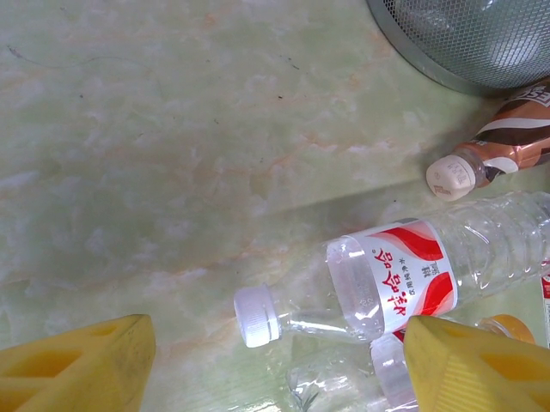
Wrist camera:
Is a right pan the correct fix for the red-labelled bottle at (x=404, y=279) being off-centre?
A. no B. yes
B
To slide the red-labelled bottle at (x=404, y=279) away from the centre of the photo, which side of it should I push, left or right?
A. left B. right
A
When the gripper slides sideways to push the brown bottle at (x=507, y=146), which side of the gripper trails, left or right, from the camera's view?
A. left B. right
A
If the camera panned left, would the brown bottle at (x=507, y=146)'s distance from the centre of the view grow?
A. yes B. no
A
